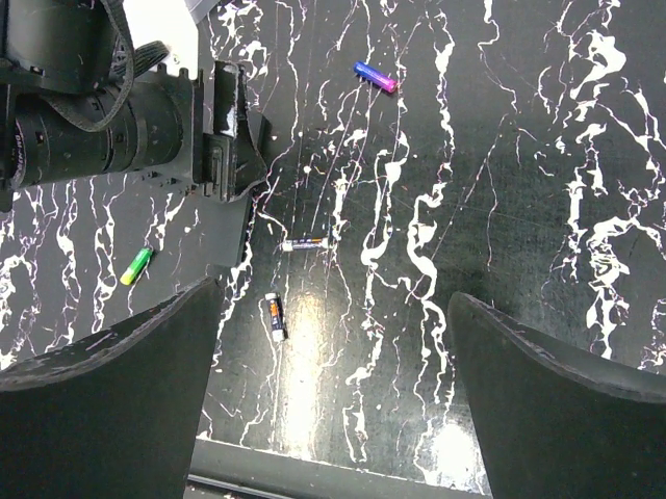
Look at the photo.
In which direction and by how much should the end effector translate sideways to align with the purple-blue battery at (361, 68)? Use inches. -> Right by 1.0 inches
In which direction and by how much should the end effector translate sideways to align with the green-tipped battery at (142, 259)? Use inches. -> Left by 7.6 inches
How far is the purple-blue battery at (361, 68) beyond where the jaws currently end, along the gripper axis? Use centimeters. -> 28.4 centimeters
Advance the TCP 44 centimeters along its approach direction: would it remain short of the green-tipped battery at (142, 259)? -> No
